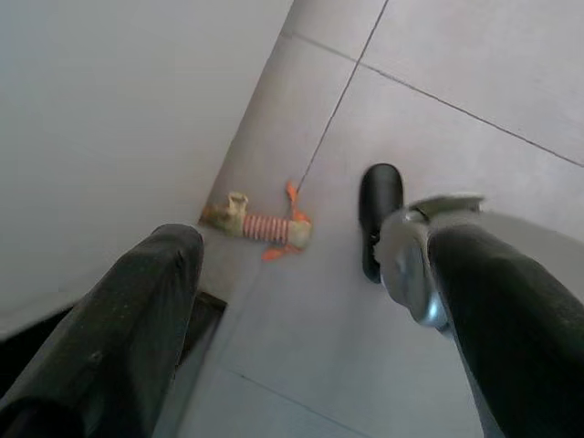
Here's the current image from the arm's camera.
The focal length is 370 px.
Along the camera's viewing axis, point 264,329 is 652 millimeters out.
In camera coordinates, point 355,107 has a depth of 592 millimeters.
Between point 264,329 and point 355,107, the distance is 407 millimeters.
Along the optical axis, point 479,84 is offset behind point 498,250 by 487 millimeters.
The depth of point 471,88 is 569 millimeters.
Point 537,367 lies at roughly 60 millimeters from the camera.
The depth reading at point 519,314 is 66 millimeters.
